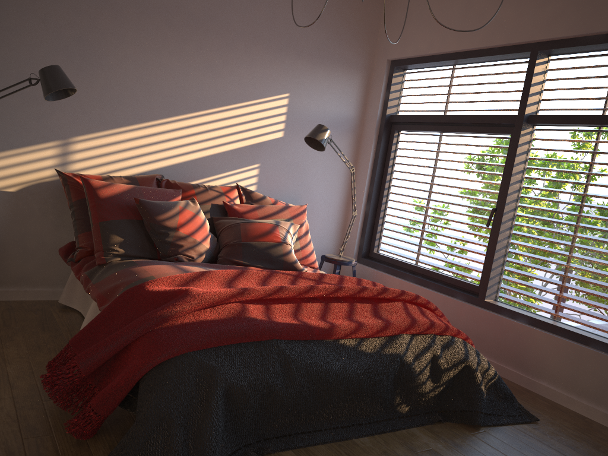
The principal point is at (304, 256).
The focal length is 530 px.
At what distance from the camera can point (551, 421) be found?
3.10 meters

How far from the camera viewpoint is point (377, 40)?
5005mm

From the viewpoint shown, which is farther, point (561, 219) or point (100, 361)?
point (561, 219)

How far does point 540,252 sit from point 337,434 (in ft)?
7.06

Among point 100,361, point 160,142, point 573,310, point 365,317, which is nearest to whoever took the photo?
point 100,361

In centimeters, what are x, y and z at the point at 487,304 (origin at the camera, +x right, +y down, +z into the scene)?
(138, 36, 396)

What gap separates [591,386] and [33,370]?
323cm

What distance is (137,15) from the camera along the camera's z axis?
3.82 m

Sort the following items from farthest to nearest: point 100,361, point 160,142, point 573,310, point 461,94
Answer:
point 461,94 → point 160,142 → point 573,310 → point 100,361

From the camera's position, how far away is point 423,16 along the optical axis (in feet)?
14.9

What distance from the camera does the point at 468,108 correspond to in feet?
14.2

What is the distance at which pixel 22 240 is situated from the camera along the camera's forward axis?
3.73 metres

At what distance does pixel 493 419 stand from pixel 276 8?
11.7 ft

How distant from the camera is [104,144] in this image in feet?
12.8

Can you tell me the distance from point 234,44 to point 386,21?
1.56 m

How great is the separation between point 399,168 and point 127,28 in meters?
2.59

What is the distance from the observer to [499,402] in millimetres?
3072

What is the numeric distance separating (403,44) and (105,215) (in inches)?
119

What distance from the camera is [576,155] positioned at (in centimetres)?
356

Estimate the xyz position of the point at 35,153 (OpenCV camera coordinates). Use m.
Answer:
(-1.87, -0.72, 3.65)

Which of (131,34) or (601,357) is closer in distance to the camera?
(601,357)

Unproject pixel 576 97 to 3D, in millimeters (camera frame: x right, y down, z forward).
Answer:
(1851, -1083, 3574)

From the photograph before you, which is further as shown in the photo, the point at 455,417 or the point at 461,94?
the point at 461,94
